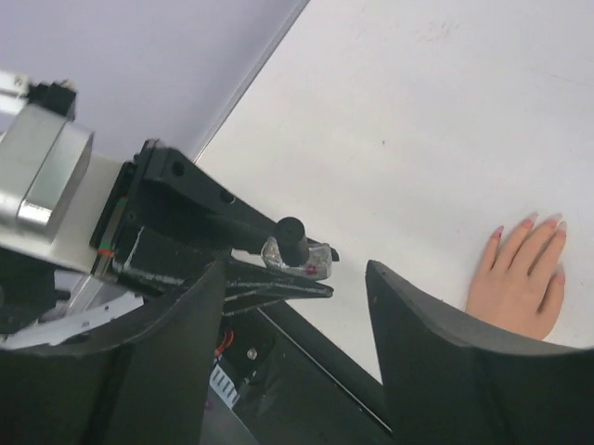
<question>Let's figure out how wide the smooth black cylindrical cap is. In centimeters, please.</question>
<answer>1.4</answer>
<question>How far away does the smooth black cylindrical cap sit from the point where this was shot? In centimeters, please.</question>
<answer>17.4</answer>
<question>The bottle is how far from the camera? In centimeters, please.</question>
<answer>18.3</answer>
